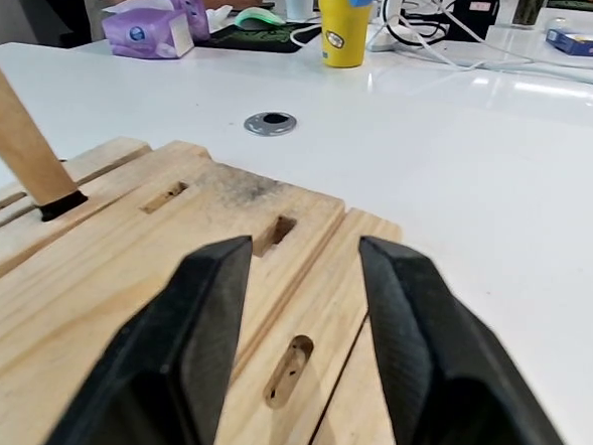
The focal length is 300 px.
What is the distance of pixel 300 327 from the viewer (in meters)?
0.134

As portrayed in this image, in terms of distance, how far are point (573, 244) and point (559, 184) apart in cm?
7.2

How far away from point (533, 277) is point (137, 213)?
243 mm

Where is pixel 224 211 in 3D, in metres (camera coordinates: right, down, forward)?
(-0.046, -0.007, 0.194)

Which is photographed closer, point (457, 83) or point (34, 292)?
point (34, 292)

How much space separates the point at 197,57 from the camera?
22.21 inches

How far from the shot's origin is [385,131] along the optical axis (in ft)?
1.070

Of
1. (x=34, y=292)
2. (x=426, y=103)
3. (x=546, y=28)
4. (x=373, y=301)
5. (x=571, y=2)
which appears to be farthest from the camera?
(x=571, y=2)

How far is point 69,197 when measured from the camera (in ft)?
0.652

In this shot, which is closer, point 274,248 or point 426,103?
point 274,248

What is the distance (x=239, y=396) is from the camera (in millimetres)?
113

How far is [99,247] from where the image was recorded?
173 mm

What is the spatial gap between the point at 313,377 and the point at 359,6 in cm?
47.7

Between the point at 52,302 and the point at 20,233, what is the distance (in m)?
0.070

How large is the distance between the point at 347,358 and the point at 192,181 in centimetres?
16.1

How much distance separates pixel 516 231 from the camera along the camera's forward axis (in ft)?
0.677

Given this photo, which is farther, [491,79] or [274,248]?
[491,79]

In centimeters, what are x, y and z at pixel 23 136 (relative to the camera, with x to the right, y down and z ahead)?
(-15.2, -4.8, 17.2)

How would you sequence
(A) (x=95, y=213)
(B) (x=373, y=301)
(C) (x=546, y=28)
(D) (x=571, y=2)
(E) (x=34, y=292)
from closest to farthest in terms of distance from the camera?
1. (B) (x=373, y=301)
2. (E) (x=34, y=292)
3. (A) (x=95, y=213)
4. (C) (x=546, y=28)
5. (D) (x=571, y=2)

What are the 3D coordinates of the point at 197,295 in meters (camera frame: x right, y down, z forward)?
(-0.021, 0.016, 0.064)

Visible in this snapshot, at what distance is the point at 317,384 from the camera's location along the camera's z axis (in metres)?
0.116

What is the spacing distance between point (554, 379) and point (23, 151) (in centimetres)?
29.6

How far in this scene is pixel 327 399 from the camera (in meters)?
0.112
